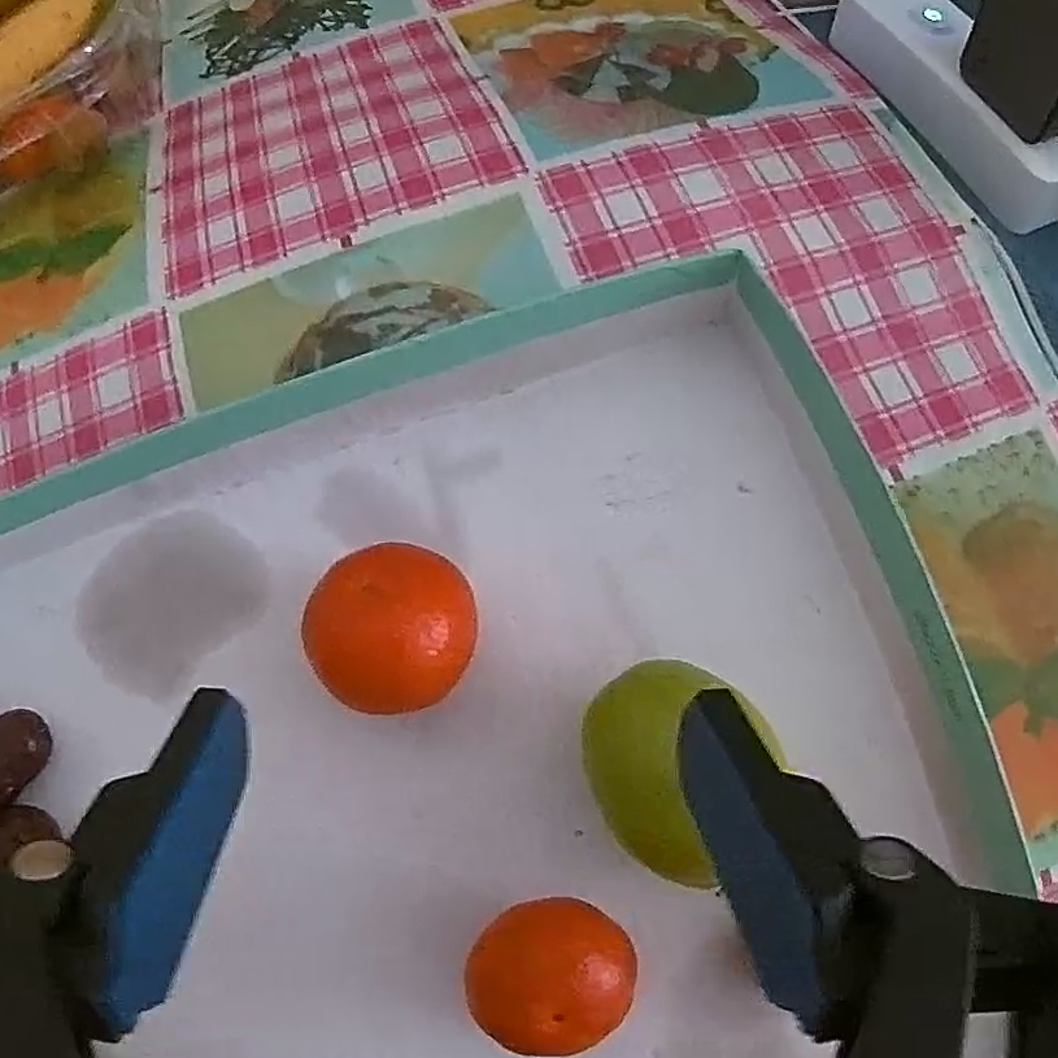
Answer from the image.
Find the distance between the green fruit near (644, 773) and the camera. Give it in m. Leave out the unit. 0.143
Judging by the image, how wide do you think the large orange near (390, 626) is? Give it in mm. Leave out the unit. 39
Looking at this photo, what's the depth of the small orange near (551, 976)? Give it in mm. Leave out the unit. 133
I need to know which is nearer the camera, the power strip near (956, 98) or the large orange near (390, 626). large orange
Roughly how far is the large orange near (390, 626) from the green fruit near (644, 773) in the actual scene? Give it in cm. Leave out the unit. 6.0
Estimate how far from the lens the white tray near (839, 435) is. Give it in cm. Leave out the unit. 17.1
